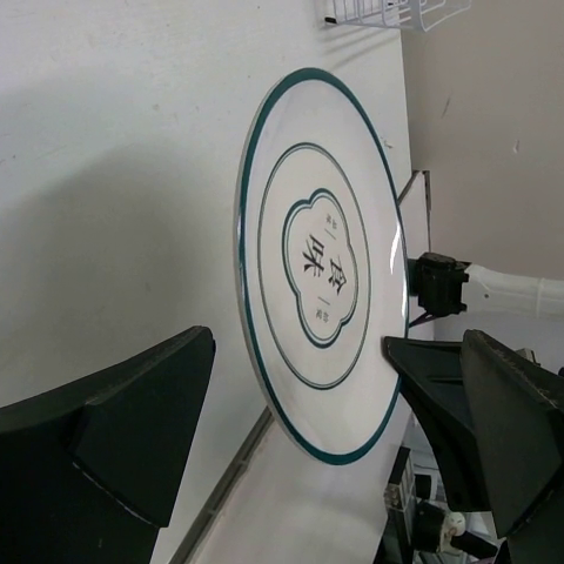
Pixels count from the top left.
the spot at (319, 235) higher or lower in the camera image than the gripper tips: higher
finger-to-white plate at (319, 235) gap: 75 mm
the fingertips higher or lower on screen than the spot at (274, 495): higher
